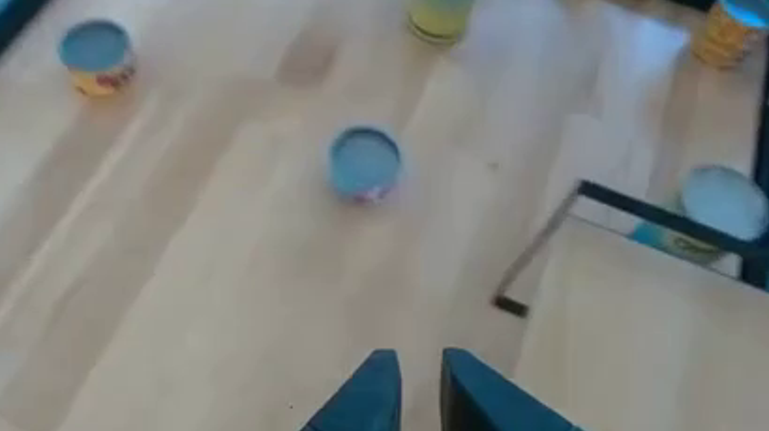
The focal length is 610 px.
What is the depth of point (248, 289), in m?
0.503
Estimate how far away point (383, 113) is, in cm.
58.9
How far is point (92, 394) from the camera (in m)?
0.457
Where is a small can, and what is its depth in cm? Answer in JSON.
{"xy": [96, 44], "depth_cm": 55.3}
